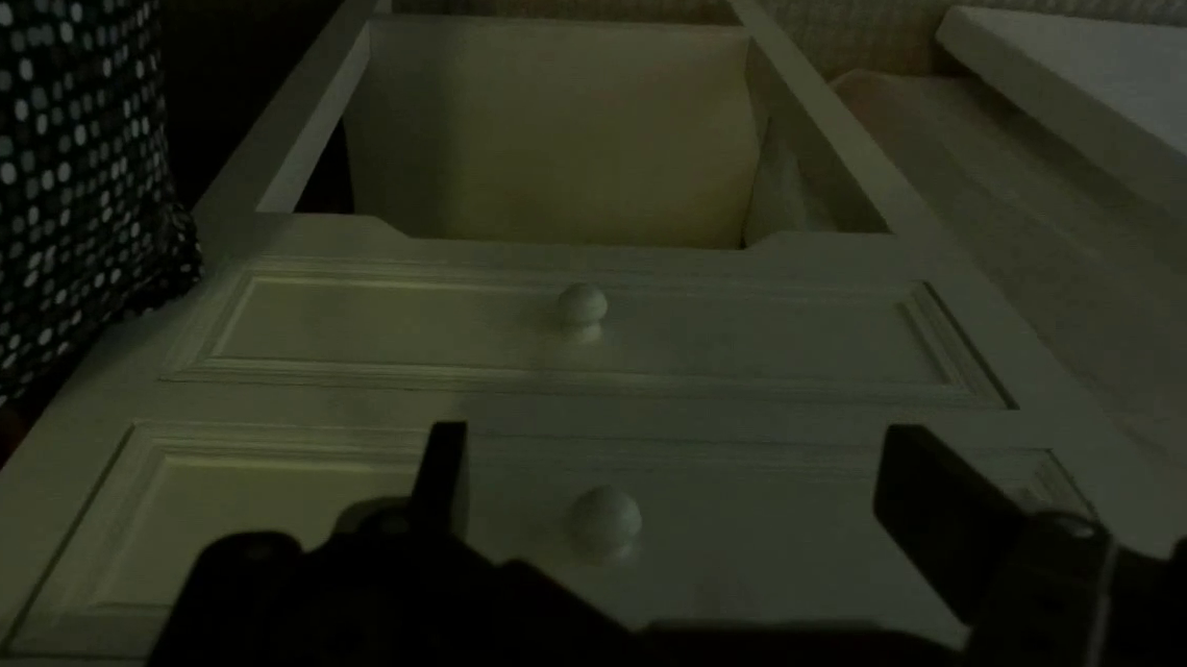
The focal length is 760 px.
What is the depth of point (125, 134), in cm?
22.8
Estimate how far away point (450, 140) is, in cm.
66.0
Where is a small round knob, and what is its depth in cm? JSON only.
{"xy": [583, 302], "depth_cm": 29.1}
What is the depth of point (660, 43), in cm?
60.5
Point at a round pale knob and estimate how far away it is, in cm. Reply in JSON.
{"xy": [600, 526], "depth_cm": 21.1}
